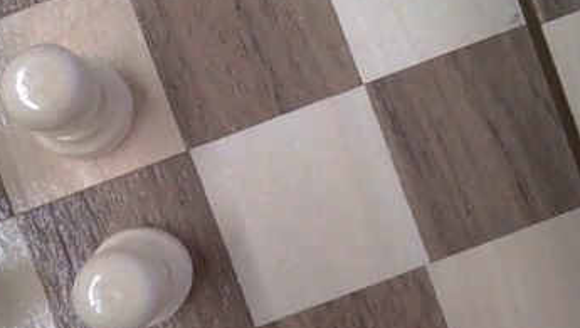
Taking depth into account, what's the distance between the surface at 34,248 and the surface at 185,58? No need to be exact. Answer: 4 centimetres
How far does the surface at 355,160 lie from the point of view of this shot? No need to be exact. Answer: 12 centimetres
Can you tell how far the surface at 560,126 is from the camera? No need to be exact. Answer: 12 centimetres
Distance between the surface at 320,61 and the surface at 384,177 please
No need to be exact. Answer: 2 centimetres
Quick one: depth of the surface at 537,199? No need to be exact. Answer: 12 centimetres
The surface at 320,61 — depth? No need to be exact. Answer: 12 centimetres
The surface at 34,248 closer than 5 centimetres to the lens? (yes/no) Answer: No
